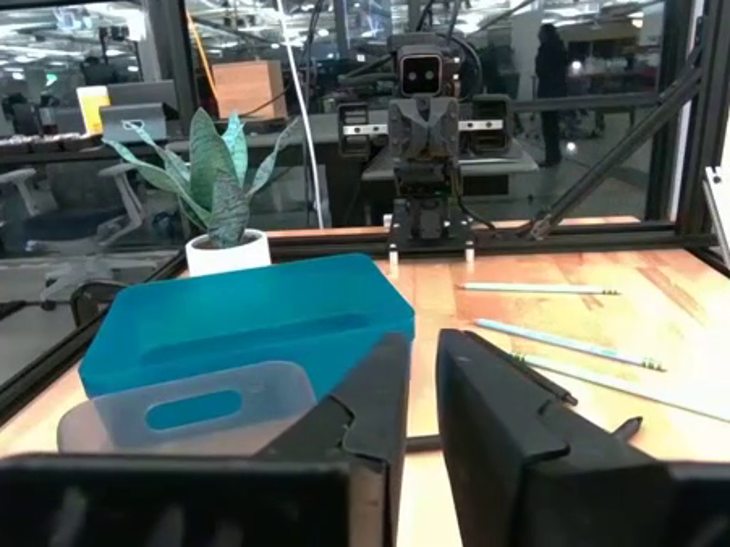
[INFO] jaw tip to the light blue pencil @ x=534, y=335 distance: 43.3 cm
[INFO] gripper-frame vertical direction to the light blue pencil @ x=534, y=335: down
